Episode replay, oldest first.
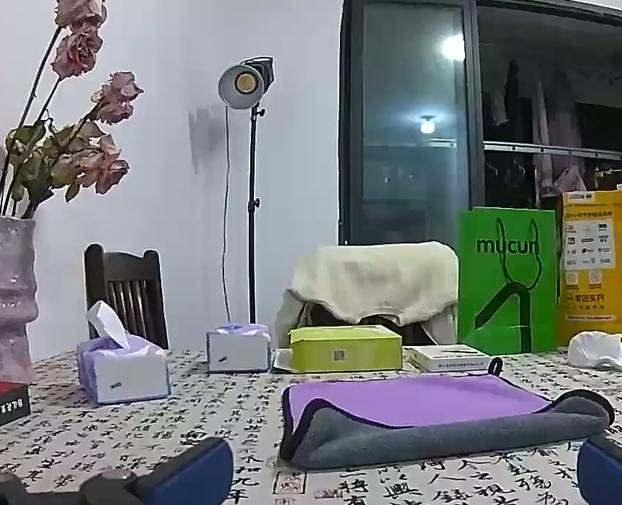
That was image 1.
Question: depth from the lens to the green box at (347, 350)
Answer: Around 80 centimeters.

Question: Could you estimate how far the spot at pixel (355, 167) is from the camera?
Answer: It's about 249 centimeters away.

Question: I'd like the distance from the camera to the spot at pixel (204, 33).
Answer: 220 centimeters or so.

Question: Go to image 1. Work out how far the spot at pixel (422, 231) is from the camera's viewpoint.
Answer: It's roughly 251 centimeters from the lens.

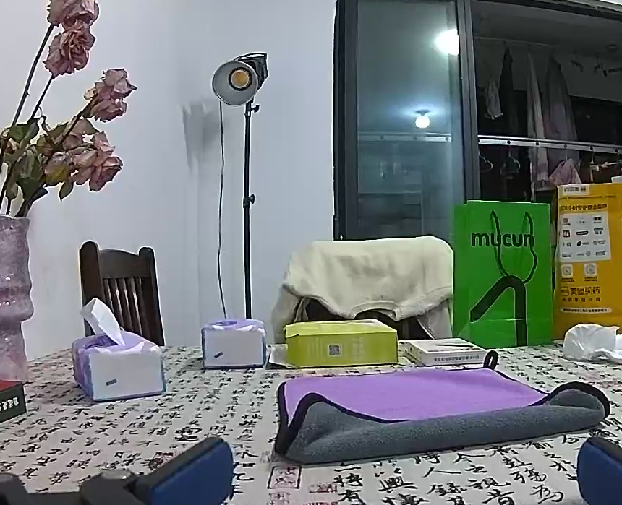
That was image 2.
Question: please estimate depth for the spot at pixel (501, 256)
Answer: 93 centimeters or so.

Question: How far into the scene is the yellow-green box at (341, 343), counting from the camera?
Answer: 81 centimeters from the camera.

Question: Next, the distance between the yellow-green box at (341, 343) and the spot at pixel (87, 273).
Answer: Best guess: 70 centimeters.

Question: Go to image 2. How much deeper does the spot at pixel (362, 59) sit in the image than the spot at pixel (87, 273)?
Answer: It's 134 centimeters farther away.

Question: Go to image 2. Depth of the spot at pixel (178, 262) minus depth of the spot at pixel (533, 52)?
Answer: Estimated -160 centimeters.

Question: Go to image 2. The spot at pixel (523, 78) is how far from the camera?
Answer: 356 centimeters or so.

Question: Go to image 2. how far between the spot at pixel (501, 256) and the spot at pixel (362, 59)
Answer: The distance is about 186 centimeters.

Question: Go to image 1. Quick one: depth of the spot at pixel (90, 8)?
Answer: It's roughly 63 centimeters from the lens.

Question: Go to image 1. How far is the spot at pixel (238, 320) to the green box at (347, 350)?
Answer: My estimate is 140 centimeters.

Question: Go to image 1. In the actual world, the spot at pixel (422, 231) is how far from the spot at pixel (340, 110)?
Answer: 69 centimeters

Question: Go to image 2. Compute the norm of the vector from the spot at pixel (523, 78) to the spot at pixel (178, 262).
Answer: Roughly 287 centimeters in a straight line.

